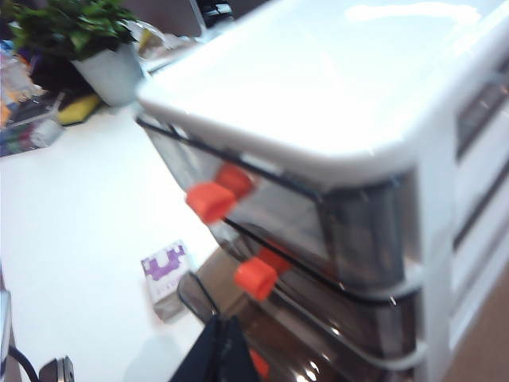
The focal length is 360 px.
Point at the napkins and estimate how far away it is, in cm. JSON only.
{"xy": [165, 275], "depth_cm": 37.9}
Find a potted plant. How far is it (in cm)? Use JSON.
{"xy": [110, 72], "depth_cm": 85.5}
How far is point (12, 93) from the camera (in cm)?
116.7
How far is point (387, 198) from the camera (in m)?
0.09
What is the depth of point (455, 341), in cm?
18.2
